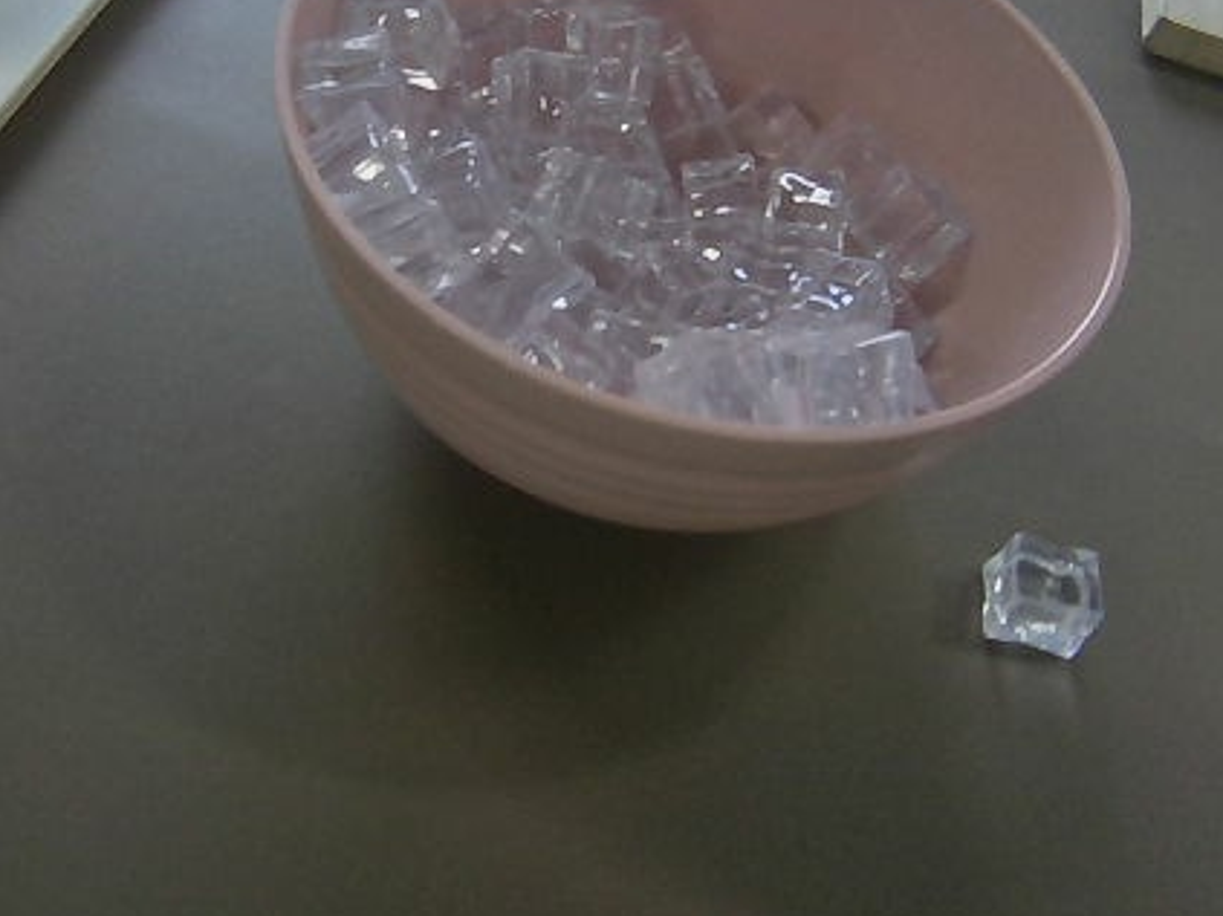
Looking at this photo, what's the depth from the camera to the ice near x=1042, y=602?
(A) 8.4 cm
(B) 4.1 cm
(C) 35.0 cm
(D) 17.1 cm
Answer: (C) 35.0 cm
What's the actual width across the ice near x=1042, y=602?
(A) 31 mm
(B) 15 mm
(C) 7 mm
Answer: (A) 31 mm
